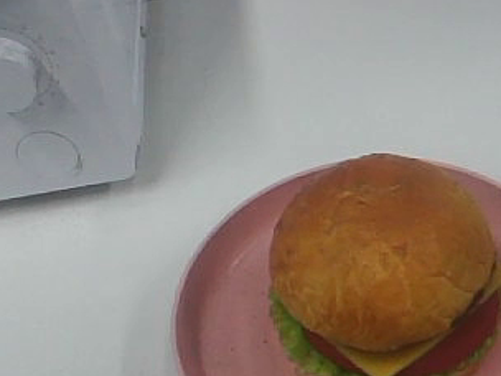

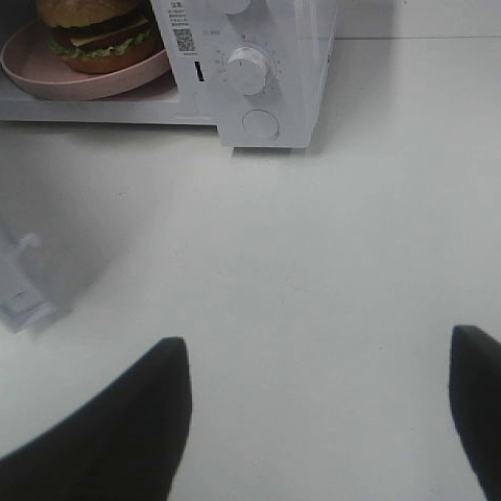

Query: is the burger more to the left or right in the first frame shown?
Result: Right.
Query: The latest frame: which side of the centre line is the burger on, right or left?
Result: Left.
